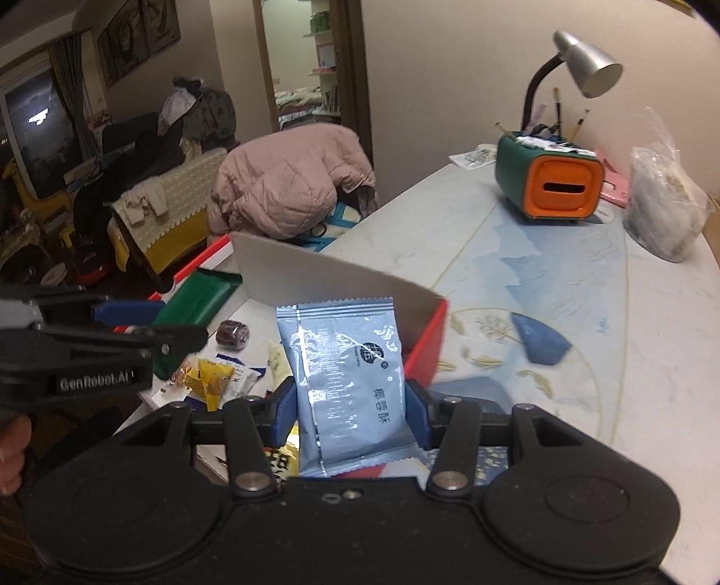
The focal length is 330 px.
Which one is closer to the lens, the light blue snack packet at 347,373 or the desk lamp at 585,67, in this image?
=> the light blue snack packet
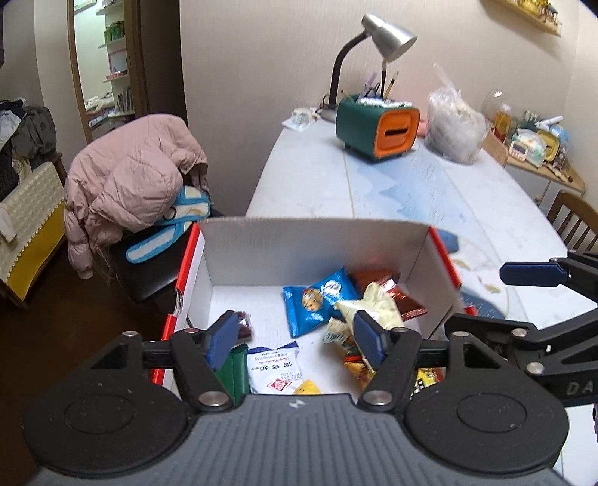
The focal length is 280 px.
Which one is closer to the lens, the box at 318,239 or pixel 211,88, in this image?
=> the box at 318,239
